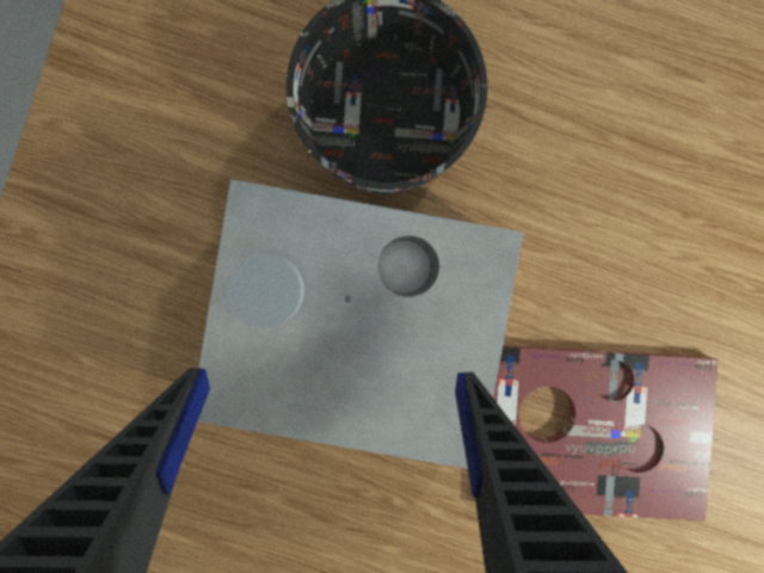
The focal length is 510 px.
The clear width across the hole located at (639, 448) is 0.04 m.
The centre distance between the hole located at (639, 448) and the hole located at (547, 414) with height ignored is 0.09 m.
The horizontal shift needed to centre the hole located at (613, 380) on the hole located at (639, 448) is 0.06 m.
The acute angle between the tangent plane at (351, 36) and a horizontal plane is 82 deg.
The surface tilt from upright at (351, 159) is 90 deg.
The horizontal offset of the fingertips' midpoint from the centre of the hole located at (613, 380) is 0.23 m.
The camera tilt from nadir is 2 deg.
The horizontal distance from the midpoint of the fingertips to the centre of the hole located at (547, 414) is 0.19 m.
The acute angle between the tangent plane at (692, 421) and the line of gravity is 90 deg.
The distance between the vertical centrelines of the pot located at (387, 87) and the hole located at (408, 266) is 0.13 m.
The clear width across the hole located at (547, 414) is 0.05 m.
